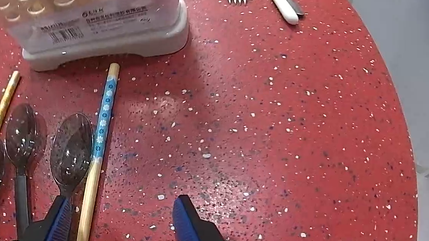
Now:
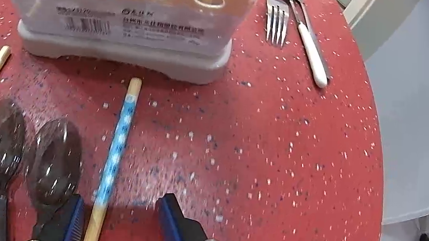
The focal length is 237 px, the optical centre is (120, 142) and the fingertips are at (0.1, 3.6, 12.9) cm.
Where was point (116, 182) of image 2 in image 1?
[108, 141]
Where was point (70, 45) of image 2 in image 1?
[62, 54]
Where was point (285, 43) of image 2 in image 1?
out of view
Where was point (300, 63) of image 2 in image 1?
[268, 11]
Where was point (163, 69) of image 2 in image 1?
[134, 50]
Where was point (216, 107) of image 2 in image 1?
[186, 66]
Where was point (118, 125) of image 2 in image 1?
[103, 100]
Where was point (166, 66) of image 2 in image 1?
[134, 47]
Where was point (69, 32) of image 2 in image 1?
[56, 44]
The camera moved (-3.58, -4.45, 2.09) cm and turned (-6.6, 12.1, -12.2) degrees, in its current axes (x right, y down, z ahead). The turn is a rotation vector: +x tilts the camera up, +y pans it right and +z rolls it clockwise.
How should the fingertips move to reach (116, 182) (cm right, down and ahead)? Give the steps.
Same point in image 1: (108, 141)
Lens distortion: small
Corrected for the turn = (108, 141) rotated by (6.6, -12.1, 12.2) degrees = (60, 105)
Disparity in y = 105 - 182 = -77 px
Pixels from centre = 105 - 142 = -37 px
Depth = (focal length * move down - pixels from centre * move ahead) / disparity = (237 * (-4.45) - (-37) * 2.09) / (-77) = (-1054.65 - (-77.33)) / (-77) = -977.32 / (-77) = 12.7 cm
Right of the camera = (x - centre x) * depth / focal length = (116 - 120) * 12.7 / 237 = -0.2 cm
Down from the camera = (y - centre y) * depth / focal length = (182 - 142) * 12.7 / 237 = 2.1 cm
From the fingertips = (right, down, depth) - fingertips = (-0.2, 2.1, 12.7) - (0.1, 3.6, 12.9) = (-0.3, -1.5, -0.2) cm
Between the fingers? maybe
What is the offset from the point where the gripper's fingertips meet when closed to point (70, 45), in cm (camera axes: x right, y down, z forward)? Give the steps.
Same point in image 1: (62, 54)
Lens distortion: small
Corrected for the turn = (62, 54) rotated by (6.6, -12.1, 12.2) degrees = (27, -4)
Disparity in y = -4 - 45 = -49 px
Pixels from centre = -4 - 142 = -146 px
Depth = (focal length * move down - pixels from centre * move ahead) / disparity = (237 * (-4.45) - (-146) * 2.09) / (-49) = (-1054.65 - (-305.14)) / (-49) = -749.51 / (-49) = 15.3 cm
Right of the camera ≈ -3.4 cm
Down from the camera ≈ -6.7 cm
From the fingertips = (right, down, depth) - fingertips = (-3.4, -6.7, 15.3) - (0.1, 3.6, 12.9) = (-3.5, -10.3, 2.4) cm
Between the fingers? no
